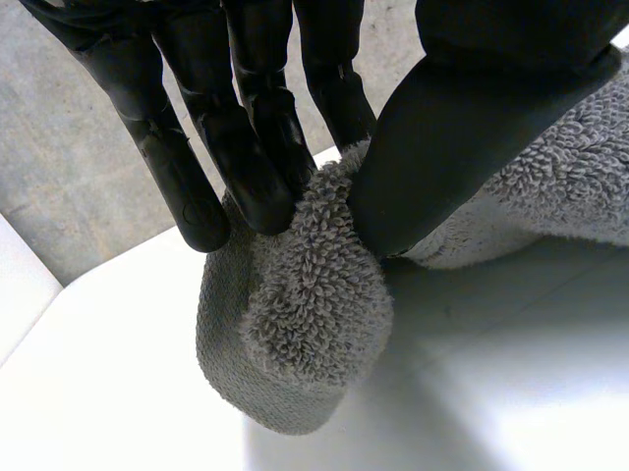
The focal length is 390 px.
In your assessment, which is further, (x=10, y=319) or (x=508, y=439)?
(x=10, y=319)

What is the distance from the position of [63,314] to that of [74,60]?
0.366 metres

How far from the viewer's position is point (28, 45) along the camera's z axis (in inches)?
21.17

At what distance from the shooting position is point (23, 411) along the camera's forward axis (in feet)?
1.073

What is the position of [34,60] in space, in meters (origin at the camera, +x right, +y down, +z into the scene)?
(-0.400, -0.255, 0.545)

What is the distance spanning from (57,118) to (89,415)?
48.4 centimetres

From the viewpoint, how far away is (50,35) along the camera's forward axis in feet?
1.778

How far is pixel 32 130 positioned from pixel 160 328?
17.01 inches

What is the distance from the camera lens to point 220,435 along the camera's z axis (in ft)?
0.674

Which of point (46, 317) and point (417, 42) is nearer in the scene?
point (46, 317)

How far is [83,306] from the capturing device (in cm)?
50.5

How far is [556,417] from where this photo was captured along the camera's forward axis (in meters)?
0.143

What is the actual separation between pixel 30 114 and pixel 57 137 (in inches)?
1.74

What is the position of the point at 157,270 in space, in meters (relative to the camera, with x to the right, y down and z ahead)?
(-0.206, 0.041, 0.503)

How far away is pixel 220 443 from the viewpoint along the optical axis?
20.0 centimetres

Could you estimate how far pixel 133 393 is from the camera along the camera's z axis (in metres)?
0.277

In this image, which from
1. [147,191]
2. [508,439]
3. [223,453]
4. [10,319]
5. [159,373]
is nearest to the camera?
[508,439]

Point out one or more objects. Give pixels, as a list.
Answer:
- towel (314, 335)
